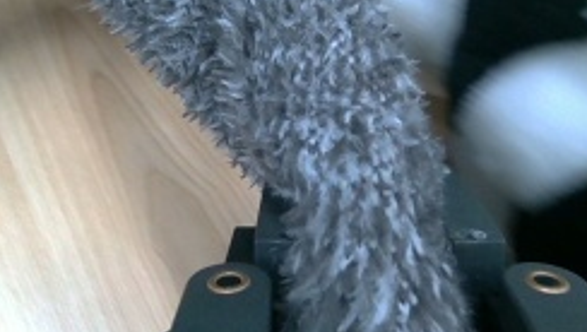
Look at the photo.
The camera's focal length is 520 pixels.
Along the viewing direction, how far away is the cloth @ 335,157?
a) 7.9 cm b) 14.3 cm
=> a
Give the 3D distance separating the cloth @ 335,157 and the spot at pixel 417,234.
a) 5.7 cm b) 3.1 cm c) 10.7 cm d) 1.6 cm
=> d
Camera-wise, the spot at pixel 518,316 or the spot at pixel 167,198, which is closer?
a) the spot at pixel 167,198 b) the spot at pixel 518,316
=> b
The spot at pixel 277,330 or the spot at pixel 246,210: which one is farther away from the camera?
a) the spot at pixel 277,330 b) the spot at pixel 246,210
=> b
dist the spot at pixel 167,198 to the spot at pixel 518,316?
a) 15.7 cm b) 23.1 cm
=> a
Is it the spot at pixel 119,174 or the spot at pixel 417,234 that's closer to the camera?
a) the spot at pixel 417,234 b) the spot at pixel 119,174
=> a
